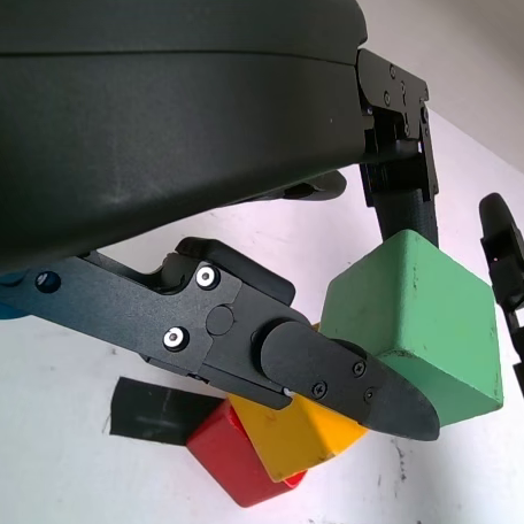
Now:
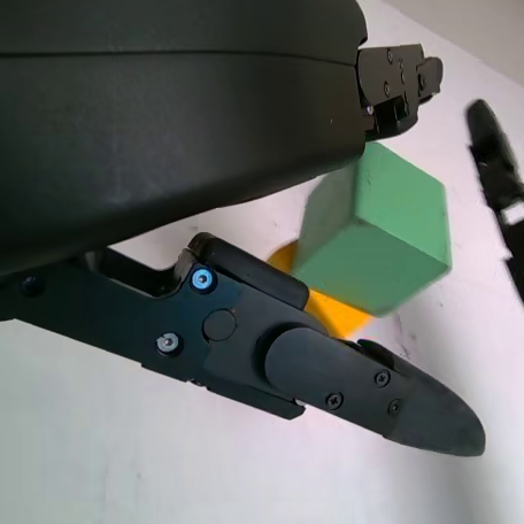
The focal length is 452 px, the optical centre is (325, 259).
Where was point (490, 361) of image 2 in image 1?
[490, 472]
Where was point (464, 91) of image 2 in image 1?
[473, 184]
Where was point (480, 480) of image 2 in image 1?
out of view
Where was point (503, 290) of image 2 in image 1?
[507, 391]
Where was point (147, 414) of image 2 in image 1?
[96, 512]
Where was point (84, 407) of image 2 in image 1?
[22, 499]
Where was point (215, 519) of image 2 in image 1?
out of view
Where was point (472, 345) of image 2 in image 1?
[472, 452]
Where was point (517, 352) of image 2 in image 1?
[521, 464]
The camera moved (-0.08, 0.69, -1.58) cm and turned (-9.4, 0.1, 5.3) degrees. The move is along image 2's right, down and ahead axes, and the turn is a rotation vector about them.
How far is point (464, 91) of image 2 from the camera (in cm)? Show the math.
Match in image 1: (473, 184)
Lens distortion: small
With the camera's turn undone = (473, 184) rotated by (9.4, -0.1, -5.3) degrees = (467, 91)
Disparity in x = 467 - 464 = 3 px, too small to triangulate
Depth by eye ≈ 57.1 cm
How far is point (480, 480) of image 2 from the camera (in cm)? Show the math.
Match in image 1: out of view, so can't triangulate
Depth by eye ≈ 31.5 cm
